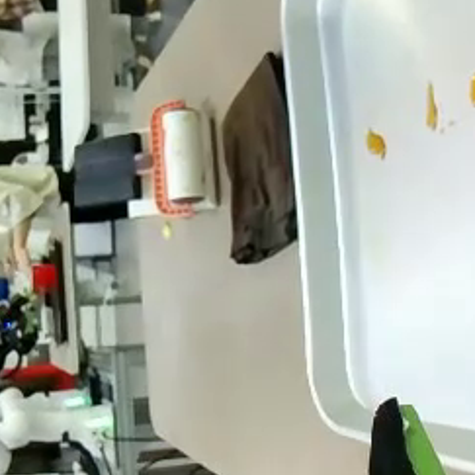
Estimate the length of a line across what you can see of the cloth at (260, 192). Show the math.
Actual size ~ 17.9 cm
Opposite edges: (250, 77), (266, 258)
Apparent size = sqrt((266 - 250)**2 + (258 - 77)**2) = 182 px
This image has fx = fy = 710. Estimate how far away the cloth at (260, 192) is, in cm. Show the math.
Distance from the camera = focal length * actual size / apparent size = 710 * 17.9 / 182 = 69.8 cm
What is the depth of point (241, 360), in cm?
76.4
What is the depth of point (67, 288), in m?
2.48
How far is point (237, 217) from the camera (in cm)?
72.2
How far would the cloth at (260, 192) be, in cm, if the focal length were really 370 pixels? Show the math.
Distance from the camera = focal length * actual size / apparent size = 370 * 17.9 / 182 = 36.4 cm
